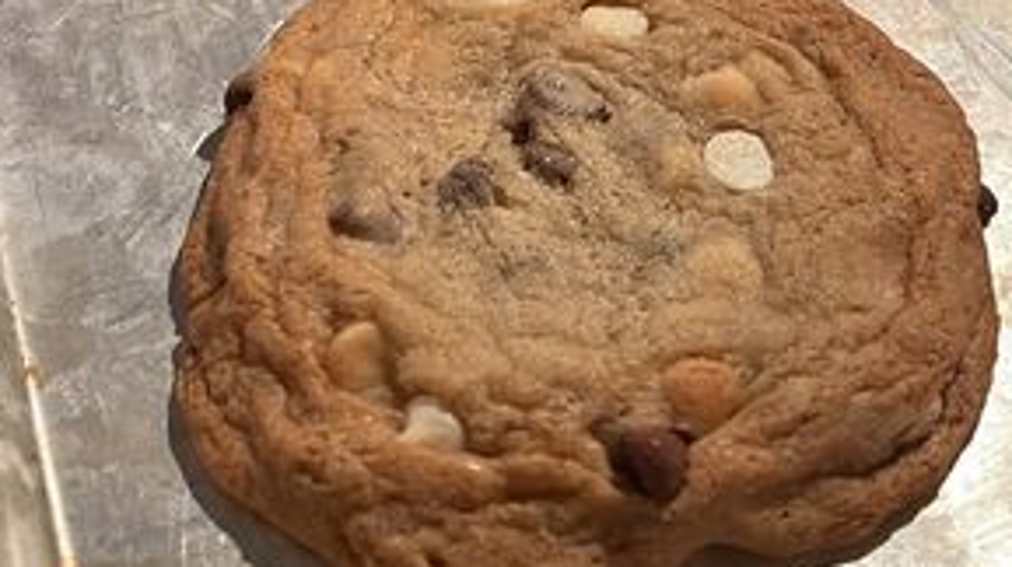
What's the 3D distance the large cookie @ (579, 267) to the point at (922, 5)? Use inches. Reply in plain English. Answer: 3.4 inches or so.
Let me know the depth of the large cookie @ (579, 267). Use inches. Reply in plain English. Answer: Around 15.7 inches.
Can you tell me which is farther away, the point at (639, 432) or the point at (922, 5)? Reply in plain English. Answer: The point at (922, 5) is more distant.
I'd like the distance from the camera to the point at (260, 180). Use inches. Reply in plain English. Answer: It's 16.1 inches away.
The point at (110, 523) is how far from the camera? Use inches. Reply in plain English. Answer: About 15.0 inches.
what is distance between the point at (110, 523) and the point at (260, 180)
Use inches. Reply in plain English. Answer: My estimate is 2.1 inches.
